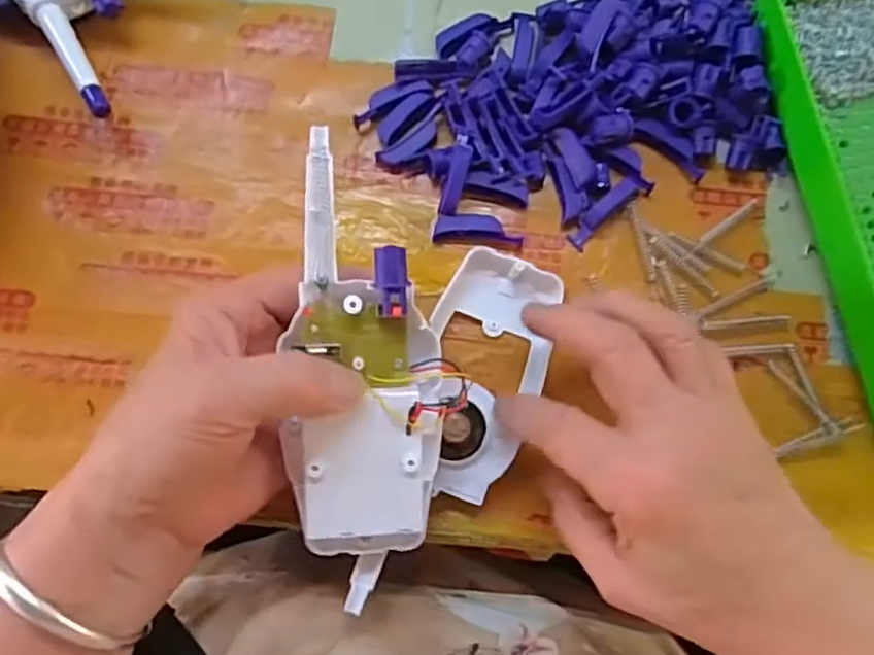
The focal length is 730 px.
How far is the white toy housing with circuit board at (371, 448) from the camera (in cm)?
28.8
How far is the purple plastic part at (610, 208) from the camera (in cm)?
35.2
